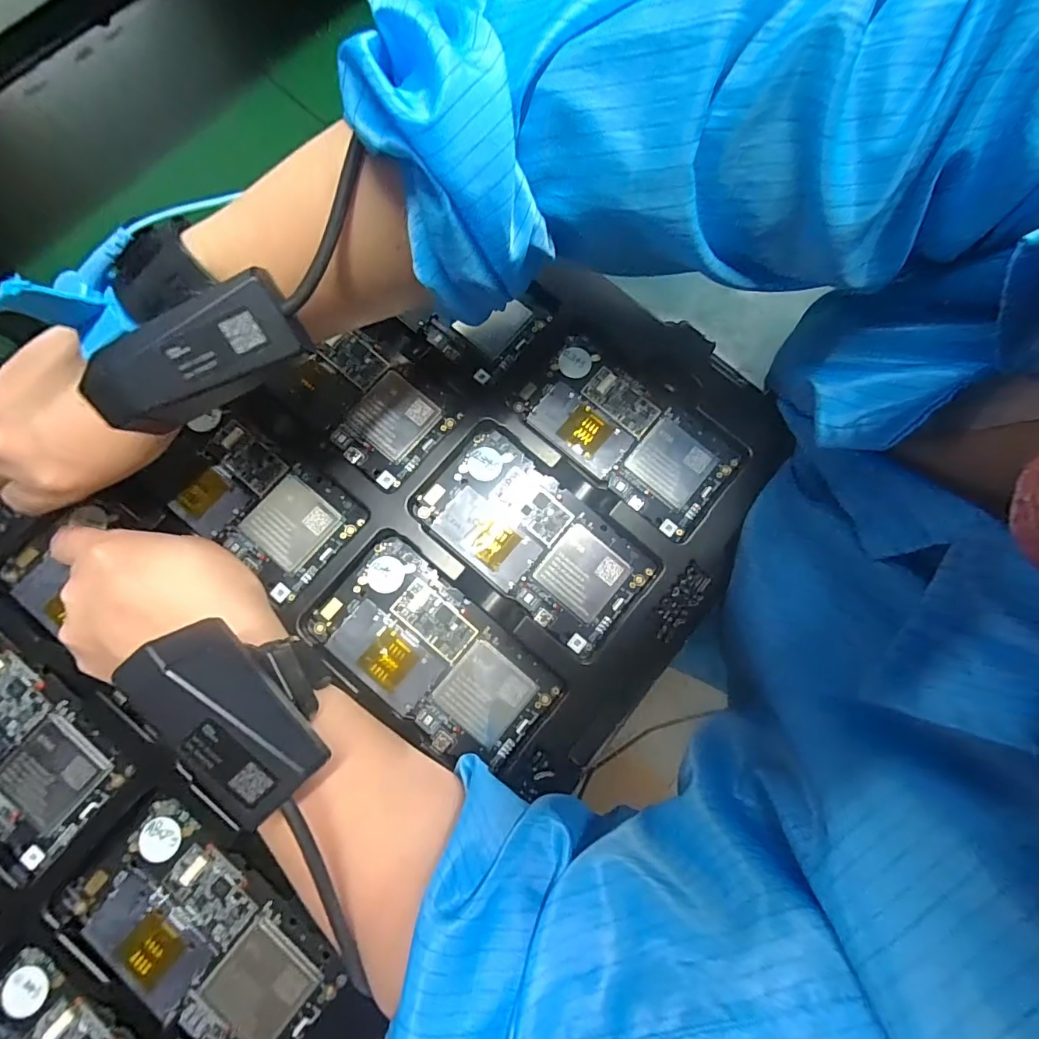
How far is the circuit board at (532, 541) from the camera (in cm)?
28.1
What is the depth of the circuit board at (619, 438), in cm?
29.4
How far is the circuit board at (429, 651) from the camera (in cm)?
26.7
